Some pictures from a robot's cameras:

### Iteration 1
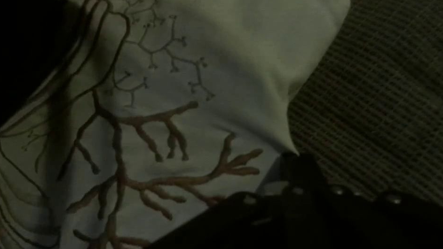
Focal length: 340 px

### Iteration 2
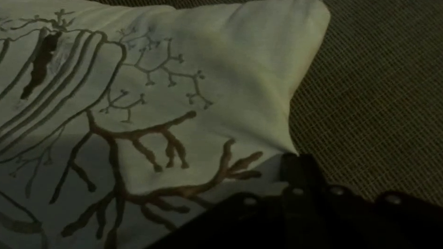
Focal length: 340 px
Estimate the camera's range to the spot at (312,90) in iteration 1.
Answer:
approx. 9.7 inches
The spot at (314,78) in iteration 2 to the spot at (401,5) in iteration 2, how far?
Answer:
approx. 6.2 inches
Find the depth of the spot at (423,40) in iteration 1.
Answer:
approx. 9.2 inches
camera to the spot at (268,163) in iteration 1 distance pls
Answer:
approx. 6.3 inches
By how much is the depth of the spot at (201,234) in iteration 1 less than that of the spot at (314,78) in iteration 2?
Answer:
11.5 inches
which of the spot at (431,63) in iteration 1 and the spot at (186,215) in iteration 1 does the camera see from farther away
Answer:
the spot at (431,63) in iteration 1
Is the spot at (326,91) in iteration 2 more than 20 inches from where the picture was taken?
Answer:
no
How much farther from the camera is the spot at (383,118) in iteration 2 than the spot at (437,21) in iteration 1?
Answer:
5.1 inches
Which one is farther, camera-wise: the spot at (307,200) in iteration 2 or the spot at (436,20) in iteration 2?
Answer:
the spot at (436,20) in iteration 2
